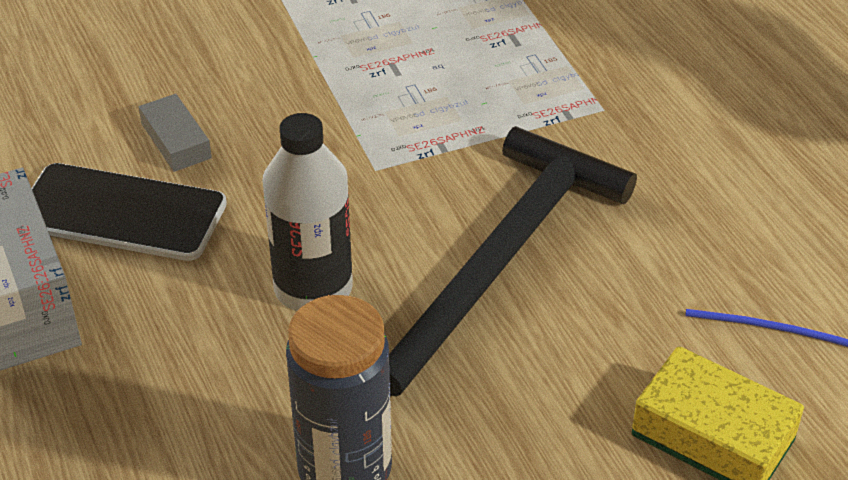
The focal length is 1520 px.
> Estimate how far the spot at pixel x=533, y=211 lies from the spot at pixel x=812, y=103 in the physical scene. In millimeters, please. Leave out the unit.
298
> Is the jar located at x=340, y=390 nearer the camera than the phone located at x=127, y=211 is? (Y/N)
Y
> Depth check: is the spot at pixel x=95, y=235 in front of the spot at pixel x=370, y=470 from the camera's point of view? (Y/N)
N
